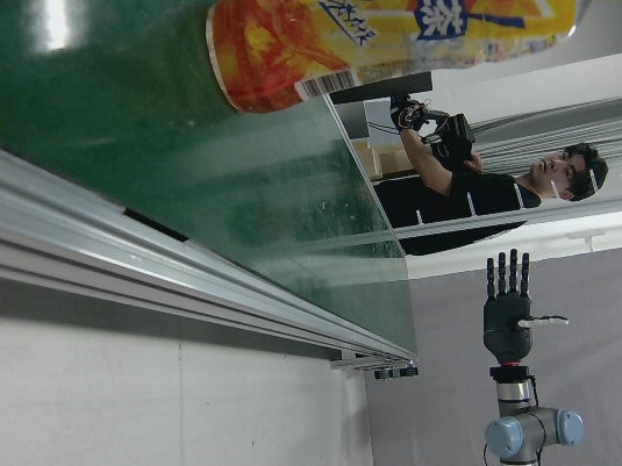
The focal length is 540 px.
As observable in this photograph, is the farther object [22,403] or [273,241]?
[22,403]

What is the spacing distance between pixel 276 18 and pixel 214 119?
60 mm

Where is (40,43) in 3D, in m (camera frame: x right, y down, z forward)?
(-0.080, -0.056, 0.160)

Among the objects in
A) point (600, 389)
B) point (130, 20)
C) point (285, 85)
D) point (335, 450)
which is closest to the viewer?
point (130, 20)

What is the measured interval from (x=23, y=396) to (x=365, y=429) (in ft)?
4.475

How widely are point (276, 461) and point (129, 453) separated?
0.410 m

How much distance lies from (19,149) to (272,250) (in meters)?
0.208

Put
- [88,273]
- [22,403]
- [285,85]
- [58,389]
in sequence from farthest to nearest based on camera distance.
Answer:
[58,389], [22,403], [285,85], [88,273]

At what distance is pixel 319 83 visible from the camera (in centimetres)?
29.2

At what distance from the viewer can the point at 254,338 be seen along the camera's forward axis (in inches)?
33.24

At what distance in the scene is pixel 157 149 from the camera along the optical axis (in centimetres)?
21.8

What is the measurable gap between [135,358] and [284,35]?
1.241ft

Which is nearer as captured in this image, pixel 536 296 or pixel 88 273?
pixel 88 273

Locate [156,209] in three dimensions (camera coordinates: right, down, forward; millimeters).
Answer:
(-61, -9, 211)

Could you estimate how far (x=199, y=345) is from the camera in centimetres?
66.8

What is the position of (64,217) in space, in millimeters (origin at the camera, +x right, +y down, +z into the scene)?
(-76, -5, 167)

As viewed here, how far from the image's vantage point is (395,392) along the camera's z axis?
1.680 meters

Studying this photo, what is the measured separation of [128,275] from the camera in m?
0.202

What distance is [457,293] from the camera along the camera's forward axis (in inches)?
67.38

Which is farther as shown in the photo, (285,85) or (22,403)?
(22,403)

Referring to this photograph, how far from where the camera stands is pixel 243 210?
0.999ft

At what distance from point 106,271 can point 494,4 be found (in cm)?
20.9

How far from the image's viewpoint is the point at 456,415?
63.24 inches
